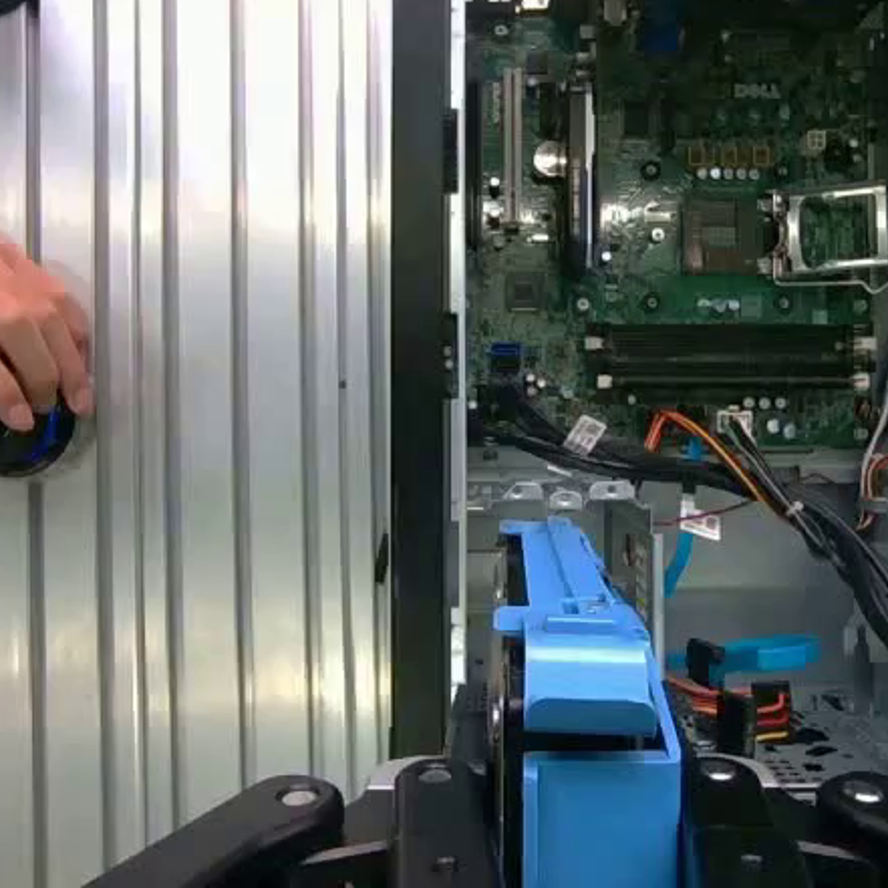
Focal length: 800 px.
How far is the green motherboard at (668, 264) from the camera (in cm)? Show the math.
True span ≈ 20.4 cm
Opposite edges: (667, 406), (671, 48)
Span in pixels = sqrt((671 - 667)^2 + (406 - 48)^2) = 358 px
Distance = focal length * true span / span in pixels = 800 * 20.4 / 358 = 45.6 cm
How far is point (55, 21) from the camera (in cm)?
46.5
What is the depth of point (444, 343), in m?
0.29
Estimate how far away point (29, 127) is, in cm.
46.6
